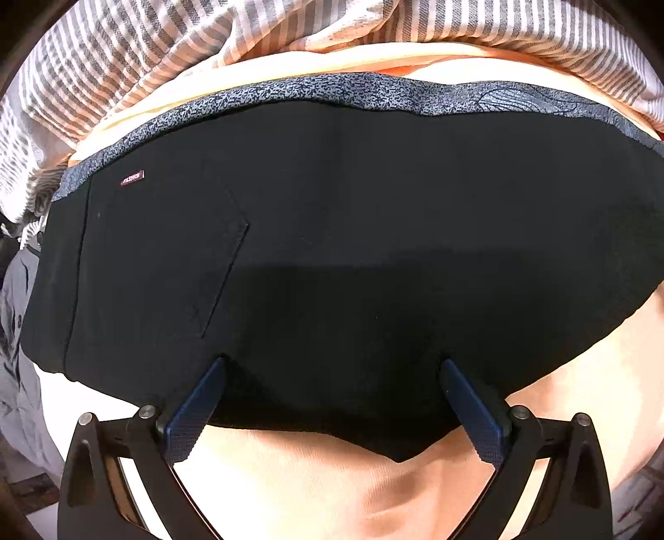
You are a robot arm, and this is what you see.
- Can the camera see the black pants right now? Return JSON.
- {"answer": true}
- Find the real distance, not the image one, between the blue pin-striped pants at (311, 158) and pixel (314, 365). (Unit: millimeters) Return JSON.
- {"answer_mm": null}
